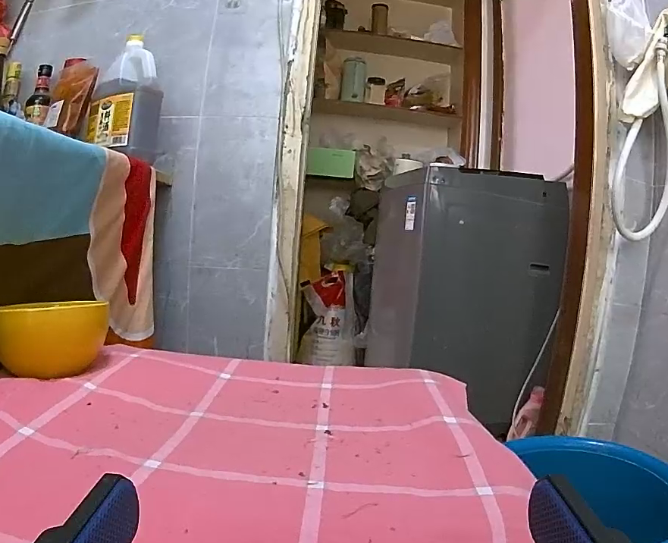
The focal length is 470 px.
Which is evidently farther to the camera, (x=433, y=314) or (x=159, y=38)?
(x=433, y=314)

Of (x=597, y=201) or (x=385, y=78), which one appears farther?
(x=385, y=78)

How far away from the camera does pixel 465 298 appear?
51.17 inches

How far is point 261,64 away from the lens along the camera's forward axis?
85.2cm

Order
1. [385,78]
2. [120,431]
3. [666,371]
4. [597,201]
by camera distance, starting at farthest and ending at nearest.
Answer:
[385,78], [597,201], [666,371], [120,431]

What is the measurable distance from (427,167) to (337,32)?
118.8 cm

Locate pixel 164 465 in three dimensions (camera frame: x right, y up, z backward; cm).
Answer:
(-10.8, -12.0, -26.2)

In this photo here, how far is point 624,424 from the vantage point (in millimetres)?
922

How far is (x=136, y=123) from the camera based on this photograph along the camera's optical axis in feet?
2.234

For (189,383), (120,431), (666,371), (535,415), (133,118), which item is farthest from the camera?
(535,415)

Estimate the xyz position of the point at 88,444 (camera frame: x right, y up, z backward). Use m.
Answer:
(-0.170, -0.113, -0.271)

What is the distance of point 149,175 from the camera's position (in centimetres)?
69.6

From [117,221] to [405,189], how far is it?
0.982m

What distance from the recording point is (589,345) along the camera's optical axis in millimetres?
962

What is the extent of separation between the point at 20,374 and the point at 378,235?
1436 millimetres

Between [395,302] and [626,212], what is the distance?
772mm

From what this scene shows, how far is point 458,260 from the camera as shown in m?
1.286

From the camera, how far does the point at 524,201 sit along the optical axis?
130.1 centimetres

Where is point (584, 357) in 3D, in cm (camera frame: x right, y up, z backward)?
(59.1, -18.3, -97.1)

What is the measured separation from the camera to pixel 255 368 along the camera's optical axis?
19.46 inches

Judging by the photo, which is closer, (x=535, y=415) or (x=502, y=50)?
(x=535, y=415)

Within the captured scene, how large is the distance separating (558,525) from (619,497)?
534mm

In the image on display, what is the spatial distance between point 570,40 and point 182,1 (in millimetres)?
1228
